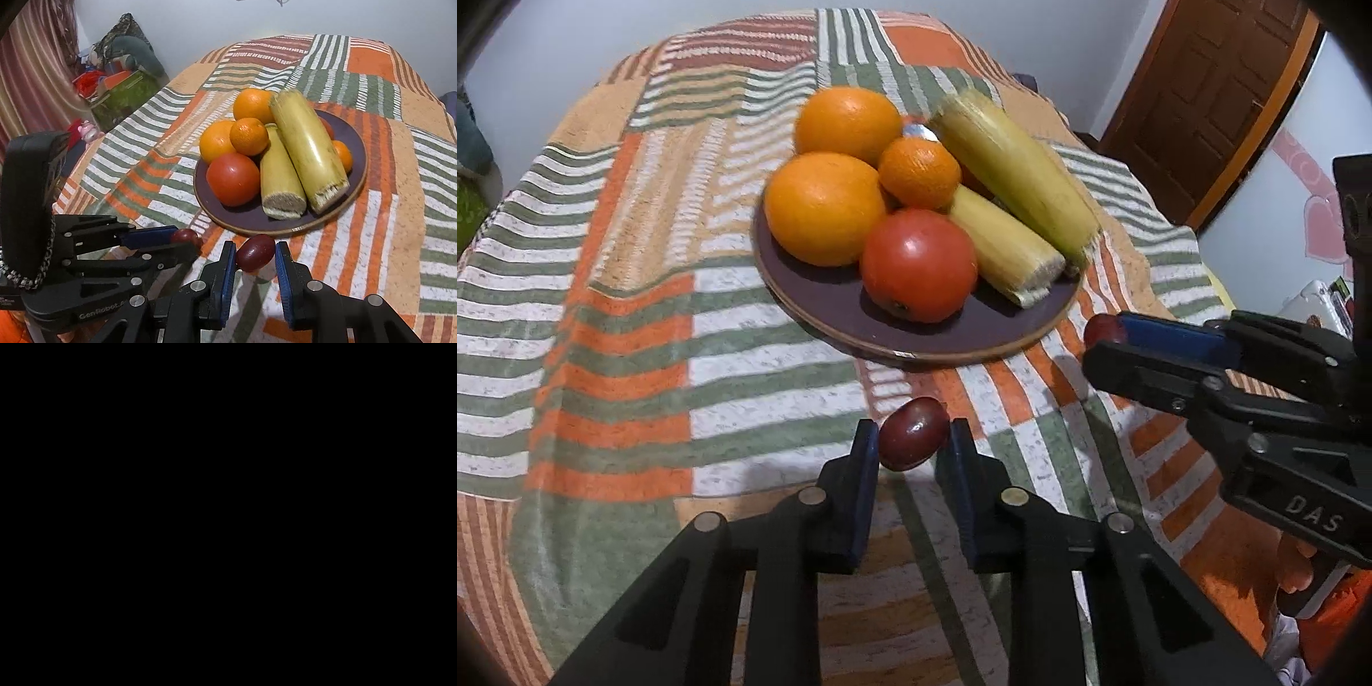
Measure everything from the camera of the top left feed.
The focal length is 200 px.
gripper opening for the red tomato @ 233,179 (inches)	1.8
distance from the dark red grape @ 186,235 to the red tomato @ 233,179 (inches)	2.4
